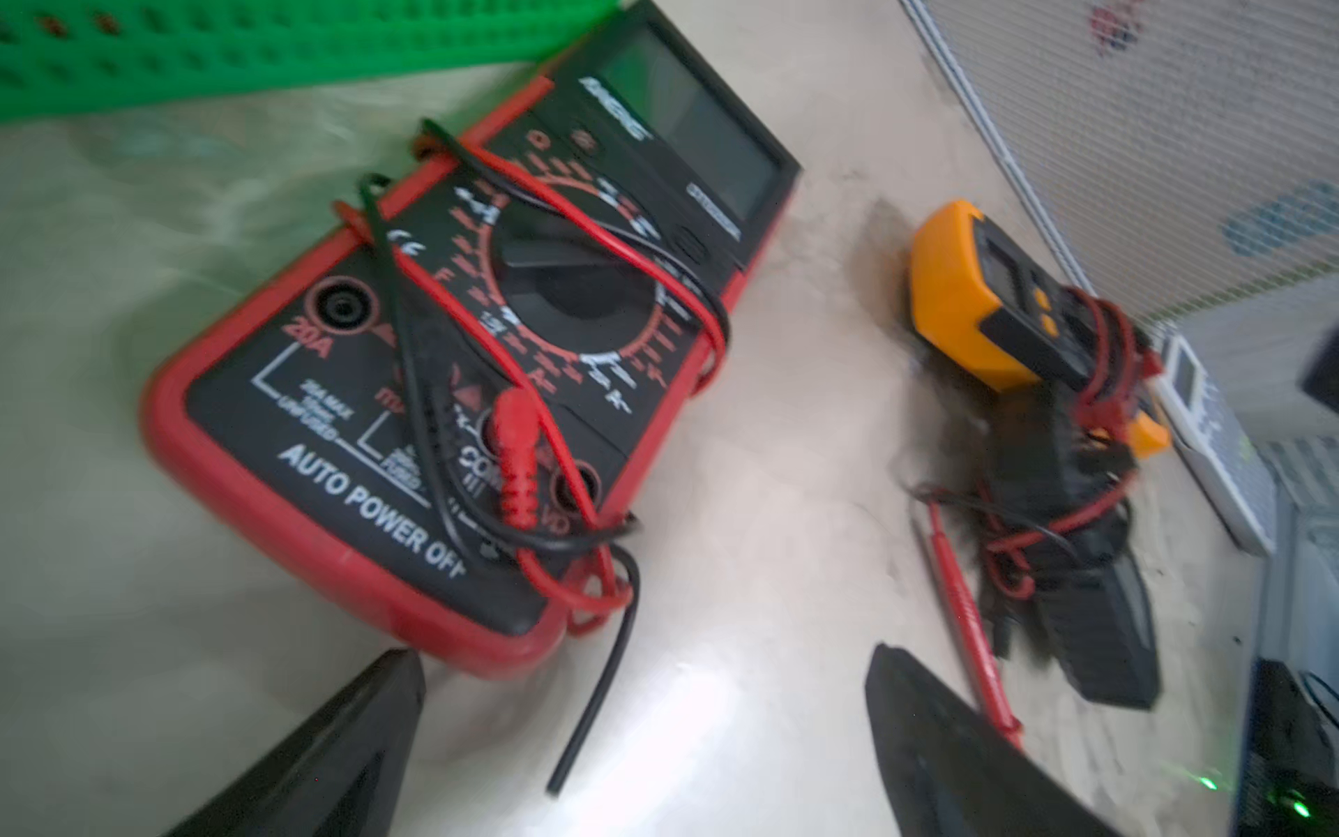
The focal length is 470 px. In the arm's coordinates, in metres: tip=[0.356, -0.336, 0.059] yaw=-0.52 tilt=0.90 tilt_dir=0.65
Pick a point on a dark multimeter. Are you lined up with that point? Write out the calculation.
Dark multimeter: at (997, 315)
Where the gripper would land if it went straight down: (589, 649)
Error right in the picture ≈ 0.154 m
Error up in the picture ≈ 0.110 m
Picture right, in the arm's axes = (cos(yaw), sin(yaw)) = (cos(-0.52), sin(-0.52)) = (0.868, -0.497)
Picture up, in the arm's axes = (-sin(yaw), cos(yaw)) = (0.497, 0.868)
Move = error right × picture right + error up × picture up = 0.154 × (0.868, -0.497) + 0.110 × (0.497, 0.868) = (0.188, 0.019) m
Goal = tip + move = (0.356, -0.336) + (0.188, 0.019) = (0.544, -0.317) m
Distance to move = √(0.188² + 0.019²) = 0.189 m
Lined up (within 0.02 m)? 0.189 ≥ 0.02, so no
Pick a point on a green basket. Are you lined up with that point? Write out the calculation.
Green basket: at (100, 54)
Where the gripper would land if it went straight down: (589, 649)
Error right in the picture ≈ -0.119 m
Error up in the picture ≈ 0.115 m
Picture right, in the arm's axes = (cos(yaw), sin(yaw)) = (cos(-0.52), sin(-0.52)) = (0.868, -0.497)
Picture up, in the arm's axes = (-sin(yaw), cos(yaw)) = (0.497, 0.868)
Move = error right × picture right + error up × picture up = -0.119 × (0.868, -0.497) + 0.115 × (0.497, 0.868) = (-0.046, 0.159) m
Goal = tip + move = (0.356, -0.336) + (-0.046, 0.159) = (0.310, -0.177) m
Distance to move = √((-0.046)² + 0.159²) = 0.166 m
Lined up (within 0.02 m)? 0.166 ≥ 0.02, so no
